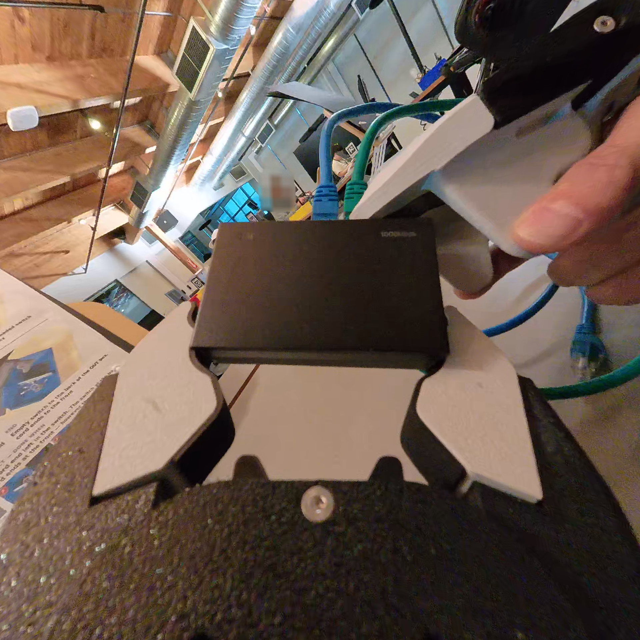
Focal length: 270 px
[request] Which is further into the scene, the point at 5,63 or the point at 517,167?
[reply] the point at 5,63
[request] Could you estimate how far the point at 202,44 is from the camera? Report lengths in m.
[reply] roughly 2.93 metres
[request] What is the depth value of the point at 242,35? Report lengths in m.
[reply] roughly 3.06 metres
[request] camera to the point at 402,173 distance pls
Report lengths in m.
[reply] roughly 0.10 metres
